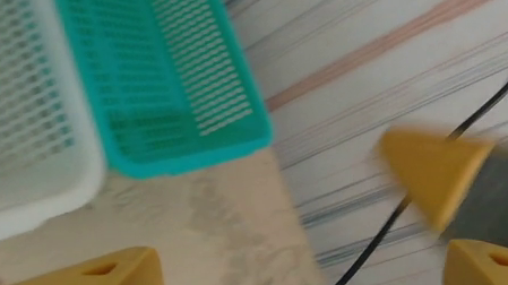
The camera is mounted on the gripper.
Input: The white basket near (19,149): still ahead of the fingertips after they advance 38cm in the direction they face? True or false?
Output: false
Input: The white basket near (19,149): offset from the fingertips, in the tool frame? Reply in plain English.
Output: The TCP reaches the white basket near (19,149) after a tool-frame translation of 22.7cm left, 12.0cm down and 23.2cm forward.
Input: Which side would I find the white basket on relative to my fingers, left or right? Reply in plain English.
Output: To center on the white basket, the arm must translate left.
